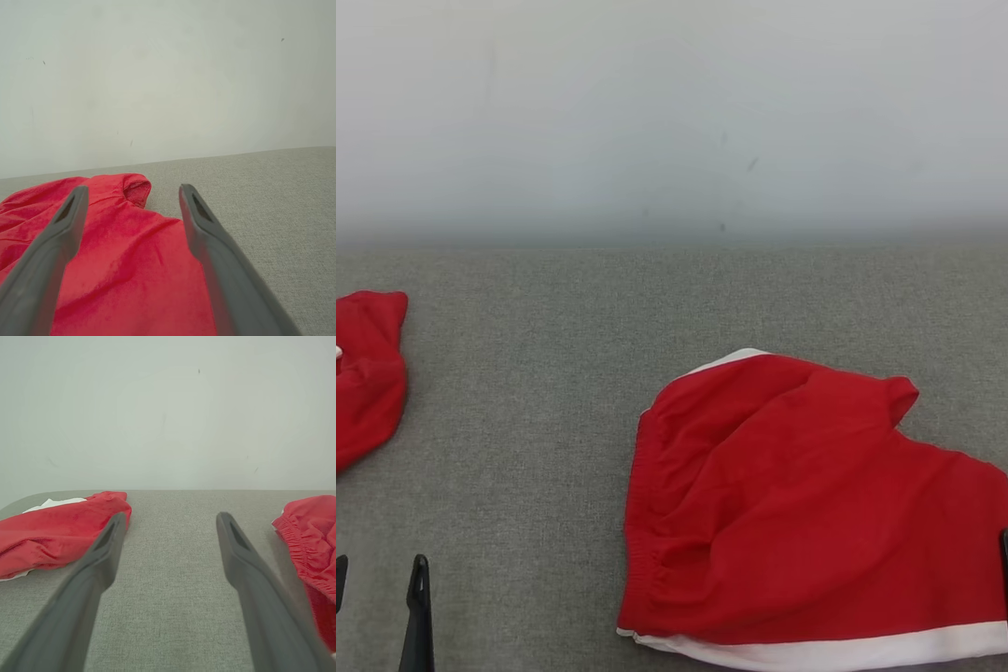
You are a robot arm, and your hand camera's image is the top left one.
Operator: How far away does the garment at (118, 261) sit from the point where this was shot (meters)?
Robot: 0.216 m.
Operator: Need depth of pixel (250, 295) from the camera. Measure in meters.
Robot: 0.063 m.
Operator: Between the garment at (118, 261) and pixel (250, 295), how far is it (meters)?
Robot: 0.178 m.
